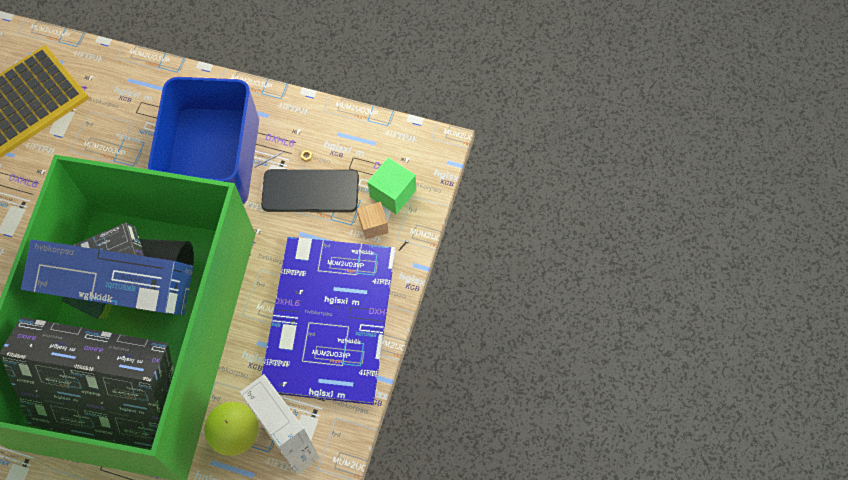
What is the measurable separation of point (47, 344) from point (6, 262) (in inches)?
11.45

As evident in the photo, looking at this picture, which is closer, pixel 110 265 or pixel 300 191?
pixel 110 265

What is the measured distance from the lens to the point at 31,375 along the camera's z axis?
133.4 centimetres

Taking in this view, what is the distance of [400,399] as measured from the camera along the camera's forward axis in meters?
2.104

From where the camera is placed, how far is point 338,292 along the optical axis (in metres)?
1.510

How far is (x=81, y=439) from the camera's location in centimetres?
127.0

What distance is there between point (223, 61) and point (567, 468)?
4.032ft

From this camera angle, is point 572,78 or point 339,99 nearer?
point 339,99

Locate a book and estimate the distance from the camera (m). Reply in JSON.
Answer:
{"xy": [329, 320], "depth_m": 1.493}

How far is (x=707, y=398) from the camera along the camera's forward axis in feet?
6.864

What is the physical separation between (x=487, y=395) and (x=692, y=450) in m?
0.420

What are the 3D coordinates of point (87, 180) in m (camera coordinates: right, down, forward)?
(-0.484, -0.086, 1.481)

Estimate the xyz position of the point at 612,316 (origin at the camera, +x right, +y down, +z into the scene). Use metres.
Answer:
(0.396, 0.161, 2.168)

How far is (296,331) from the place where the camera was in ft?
4.878

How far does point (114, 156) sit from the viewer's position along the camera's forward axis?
162.6 centimetres

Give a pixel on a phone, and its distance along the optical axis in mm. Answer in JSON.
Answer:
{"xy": [310, 190], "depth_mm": 1585}

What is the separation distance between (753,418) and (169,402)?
1.267 meters

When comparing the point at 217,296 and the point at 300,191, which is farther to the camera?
the point at 300,191

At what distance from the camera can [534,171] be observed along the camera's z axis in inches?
90.97
